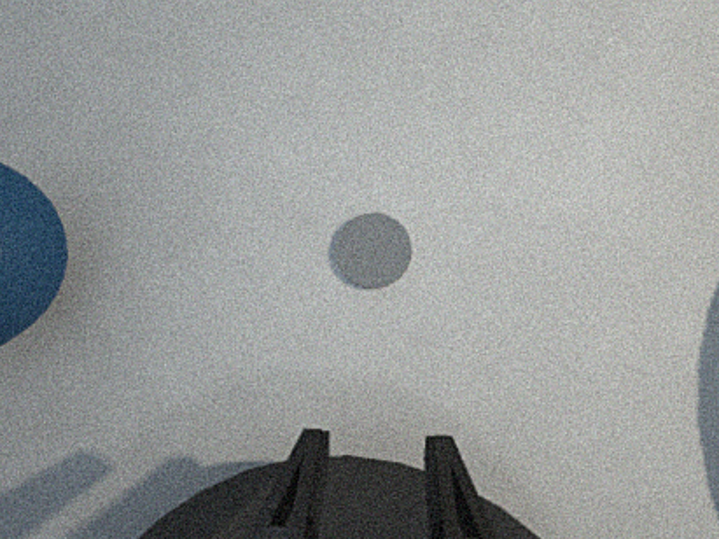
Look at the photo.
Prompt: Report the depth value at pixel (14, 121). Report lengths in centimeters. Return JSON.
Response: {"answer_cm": 18.0}

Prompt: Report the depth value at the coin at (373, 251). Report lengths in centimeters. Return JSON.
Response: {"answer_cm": 15.7}

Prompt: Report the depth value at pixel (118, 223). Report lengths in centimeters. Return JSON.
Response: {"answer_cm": 16.9}

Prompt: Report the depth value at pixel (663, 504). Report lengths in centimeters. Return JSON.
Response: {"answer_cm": 13.9}

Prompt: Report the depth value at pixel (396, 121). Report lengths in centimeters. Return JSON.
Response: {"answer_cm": 16.5}

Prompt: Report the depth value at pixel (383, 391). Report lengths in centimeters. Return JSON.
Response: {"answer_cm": 15.2}

